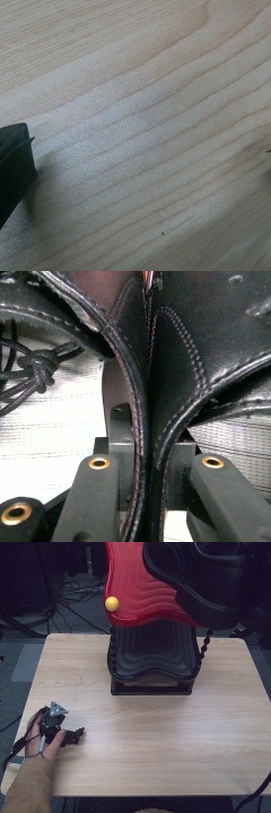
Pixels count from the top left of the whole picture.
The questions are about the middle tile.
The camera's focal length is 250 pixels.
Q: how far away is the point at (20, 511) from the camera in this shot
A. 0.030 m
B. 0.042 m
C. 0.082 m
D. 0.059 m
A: D
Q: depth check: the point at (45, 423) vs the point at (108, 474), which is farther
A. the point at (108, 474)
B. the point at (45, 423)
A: B
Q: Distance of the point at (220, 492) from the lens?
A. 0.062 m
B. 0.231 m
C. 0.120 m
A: A
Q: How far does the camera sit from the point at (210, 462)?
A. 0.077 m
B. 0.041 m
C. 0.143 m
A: A
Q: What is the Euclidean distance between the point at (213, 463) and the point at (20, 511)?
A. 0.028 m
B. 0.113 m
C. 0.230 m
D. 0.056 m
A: D
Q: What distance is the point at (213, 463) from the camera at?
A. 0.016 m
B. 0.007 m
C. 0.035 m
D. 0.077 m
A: D
